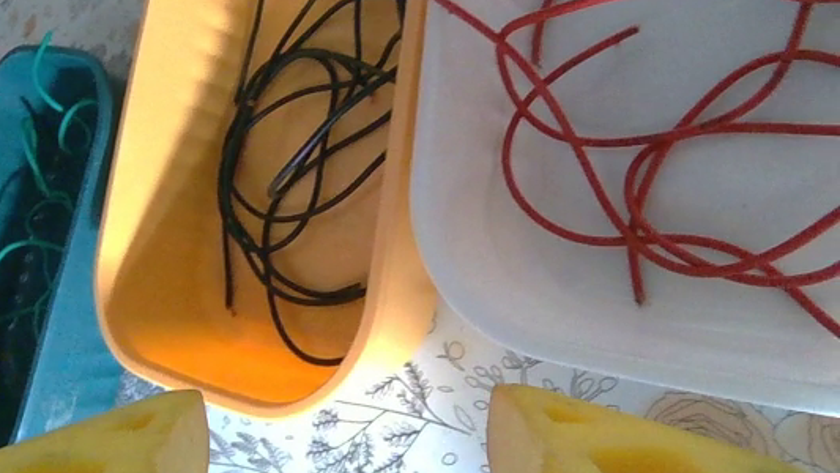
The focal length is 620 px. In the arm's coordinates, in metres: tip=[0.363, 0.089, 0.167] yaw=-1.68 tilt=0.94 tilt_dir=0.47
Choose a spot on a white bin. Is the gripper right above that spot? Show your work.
White bin: at (525, 311)
Spot straight below the gripper: (611, 389)
Error right in the image ≈ -0.012 m
Error up in the image ≈ 0.025 m
Image right, in the arm's axes = (cos(yaw), sin(yaw)) = (cos(-1.68), sin(-1.68)) = (-0.109, -0.994)
Image up, in the arm's axes = (-sin(yaw), cos(yaw)) = (0.994, -0.109)
Move = error right · image right + error up · image up = -0.012 · (-0.109, -0.994) + 0.025 · (0.994, -0.109) = (0.026, 0.009) m
Target = tip + move = (0.363, 0.089) + (0.026, 0.009) = (0.389, 0.098) m
Distance to move = √(0.026² + 0.009²) = 0.028 m
Lined up (within 0.02 m)? 0.028 ≥ 0.02, so no
